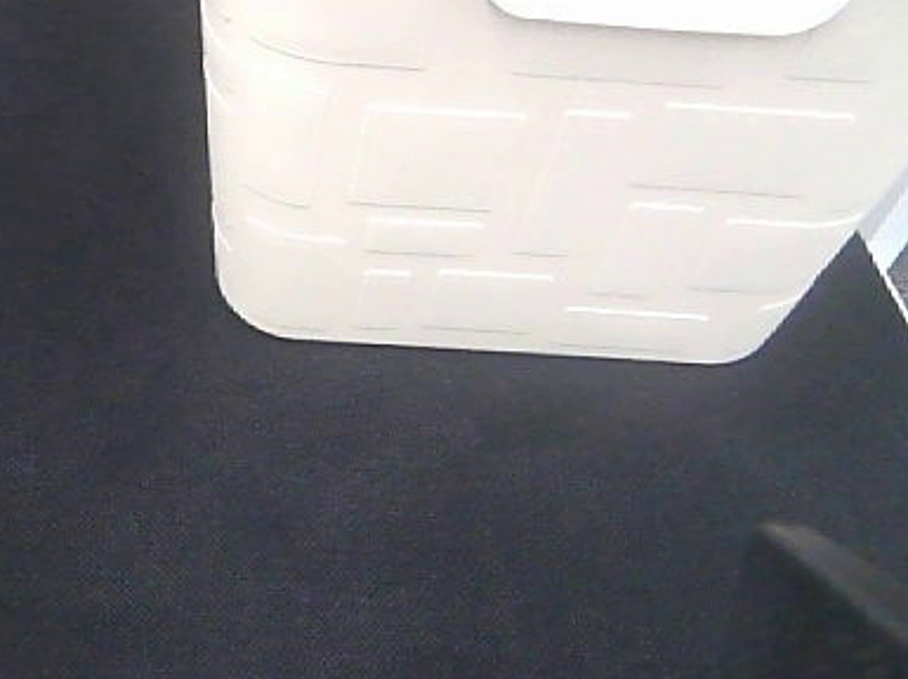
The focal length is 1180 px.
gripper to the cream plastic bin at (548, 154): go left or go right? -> Right
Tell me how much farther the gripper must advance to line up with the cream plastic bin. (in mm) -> 233 millimetres
